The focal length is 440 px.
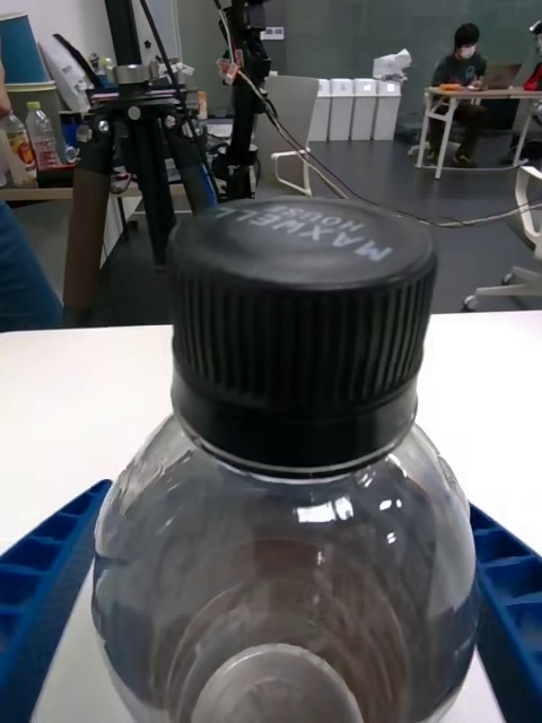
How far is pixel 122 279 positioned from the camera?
2.561m

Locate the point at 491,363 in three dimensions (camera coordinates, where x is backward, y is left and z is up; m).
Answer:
(-0.346, -0.175, 0.000)

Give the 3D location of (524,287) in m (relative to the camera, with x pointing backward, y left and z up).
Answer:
(-2.072, -1.206, 0.360)

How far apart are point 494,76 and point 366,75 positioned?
6.948ft

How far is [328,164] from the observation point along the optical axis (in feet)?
16.509

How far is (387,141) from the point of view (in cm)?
618.3

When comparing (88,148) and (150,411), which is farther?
(88,148)

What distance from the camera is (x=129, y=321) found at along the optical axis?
84.88 inches

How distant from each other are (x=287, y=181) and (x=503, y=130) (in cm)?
438.5

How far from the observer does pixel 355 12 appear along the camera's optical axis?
544.9cm

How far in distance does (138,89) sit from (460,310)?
1960 millimetres

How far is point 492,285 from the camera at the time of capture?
2.378 meters

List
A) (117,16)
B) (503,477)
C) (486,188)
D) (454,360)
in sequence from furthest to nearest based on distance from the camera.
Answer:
(486,188), (117,16), (454,360), (503,477)

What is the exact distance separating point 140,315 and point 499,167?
4.473 m

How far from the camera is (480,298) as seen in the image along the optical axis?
2.171 metres

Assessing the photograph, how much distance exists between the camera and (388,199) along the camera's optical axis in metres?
3.785

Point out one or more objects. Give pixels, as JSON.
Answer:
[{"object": "PET bottle", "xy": [296, 340]}]

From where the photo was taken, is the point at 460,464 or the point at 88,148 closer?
the point at 460,464
